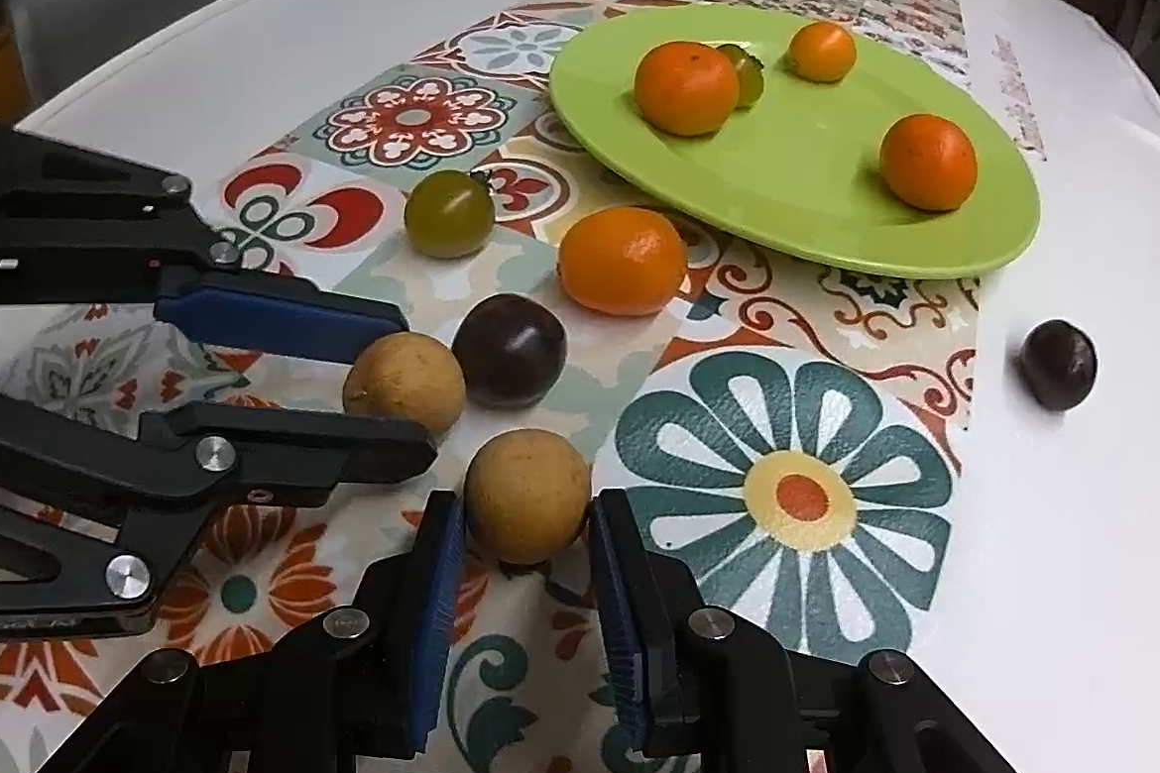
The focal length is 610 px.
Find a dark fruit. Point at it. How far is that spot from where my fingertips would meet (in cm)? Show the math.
Where the fingertips would meet: at (532, 511), depth ≈ 12.9 cm
Dark fruit: at (509, 347), depth ≈ 14.2 cm
Forward = object depth − fingertip depth = 14.2 − 12.9 = 1.3 cm
Right of the fingertips ≈ -0.5 cm
Down from the fingertips ≈ -3.6 cm
Total distance = √(forward² + right² + down²) = √(1.3² + (-0.5)² + (-3.6)²) = 3.9 cm
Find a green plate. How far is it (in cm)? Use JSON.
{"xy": [790, 177], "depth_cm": 21.0}
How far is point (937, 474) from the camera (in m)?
0.135
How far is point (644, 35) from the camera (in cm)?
27.1
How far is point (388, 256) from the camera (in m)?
0.196
